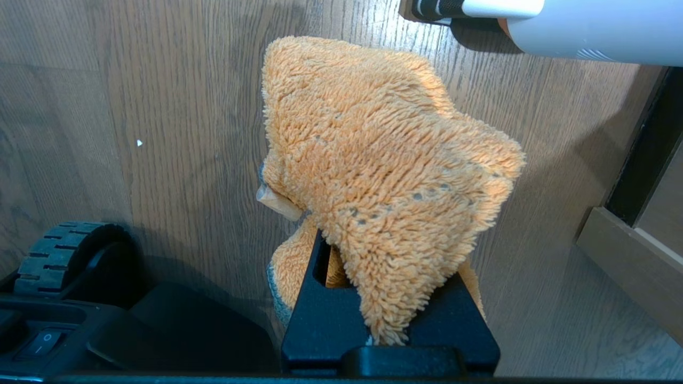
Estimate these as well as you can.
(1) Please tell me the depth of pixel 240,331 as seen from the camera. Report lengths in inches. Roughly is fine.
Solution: 20in
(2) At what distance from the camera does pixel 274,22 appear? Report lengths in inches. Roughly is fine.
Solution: 14in
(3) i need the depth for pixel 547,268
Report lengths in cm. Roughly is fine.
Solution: 47cm
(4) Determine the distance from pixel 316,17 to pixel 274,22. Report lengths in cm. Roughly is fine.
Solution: 4cm
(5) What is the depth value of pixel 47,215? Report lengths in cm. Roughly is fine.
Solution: 48cm
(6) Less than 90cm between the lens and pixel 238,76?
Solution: yep
